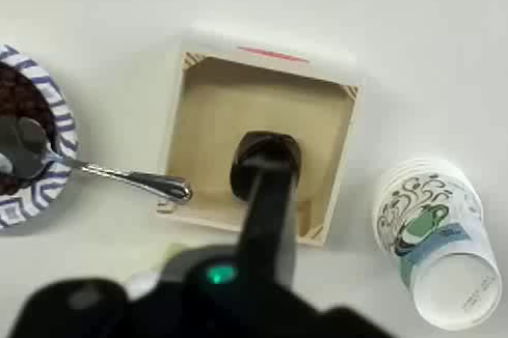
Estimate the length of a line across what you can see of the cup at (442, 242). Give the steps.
True size ~ 7.1 cm
Opposite edges: (390, 256), (487, 231)
Size in the image = sqrt((487 - 390)**2 + (256 - 231)**2) = 100 px
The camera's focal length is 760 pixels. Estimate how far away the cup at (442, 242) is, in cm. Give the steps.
Depth = focal length * true size / size in the image = 760 * 7.1 / 100 = 54.0 cm
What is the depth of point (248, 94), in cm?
59.8
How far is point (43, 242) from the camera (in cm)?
62.4
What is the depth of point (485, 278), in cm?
50.7
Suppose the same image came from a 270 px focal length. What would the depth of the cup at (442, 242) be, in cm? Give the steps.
Depth = focal length * true size / size in the image = 270 * 7.1 / 100 = 19.2 cm
